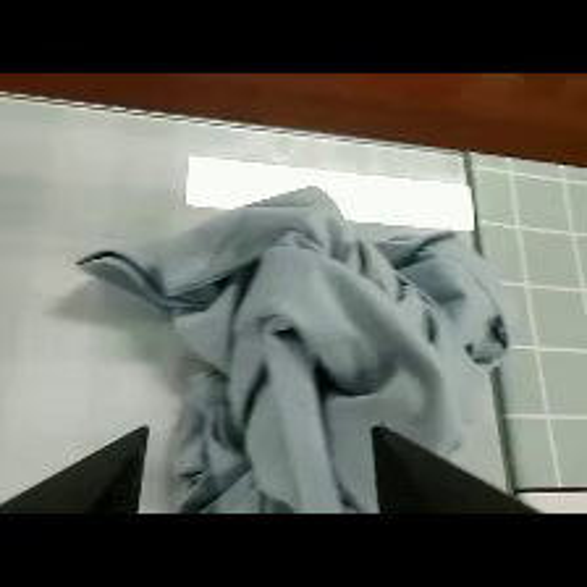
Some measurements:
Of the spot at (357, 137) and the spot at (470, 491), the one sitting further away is the spot at (357, 137).
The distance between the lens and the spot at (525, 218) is 465 mm.
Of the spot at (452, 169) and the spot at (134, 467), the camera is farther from the spot at (452, 169).
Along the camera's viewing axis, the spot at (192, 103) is 439 mm out.
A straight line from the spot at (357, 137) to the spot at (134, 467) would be 362 mm long.
